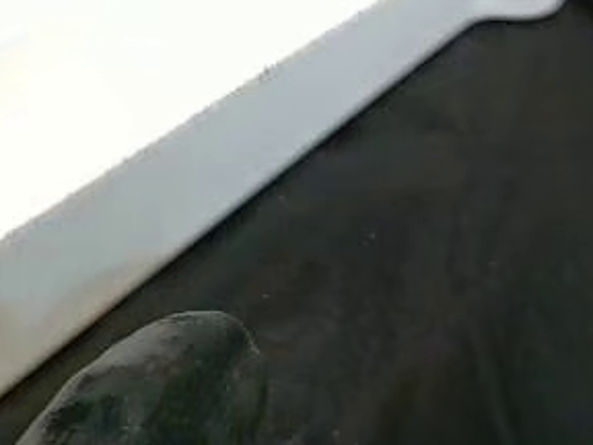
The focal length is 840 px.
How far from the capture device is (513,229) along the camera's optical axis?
0.22m

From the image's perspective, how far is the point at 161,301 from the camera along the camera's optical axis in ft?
0.64

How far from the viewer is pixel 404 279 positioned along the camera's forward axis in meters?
0.21

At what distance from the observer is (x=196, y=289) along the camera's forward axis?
0.20m

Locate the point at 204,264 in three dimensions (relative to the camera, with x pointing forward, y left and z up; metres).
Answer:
(0.207, 0.021, -0.010)

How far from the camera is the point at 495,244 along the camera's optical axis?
218 mm

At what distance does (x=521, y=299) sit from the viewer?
0.20 metres

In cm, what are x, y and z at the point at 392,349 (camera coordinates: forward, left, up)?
(18.6, -2.2, -2.8)

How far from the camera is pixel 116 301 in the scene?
0.19 metres

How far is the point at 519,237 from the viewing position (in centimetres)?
22.1

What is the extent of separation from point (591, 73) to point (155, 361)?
0.848 feet

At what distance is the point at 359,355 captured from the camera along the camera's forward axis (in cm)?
18.4

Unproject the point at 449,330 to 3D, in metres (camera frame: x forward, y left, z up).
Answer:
(0.190, -0.036, -0.025)
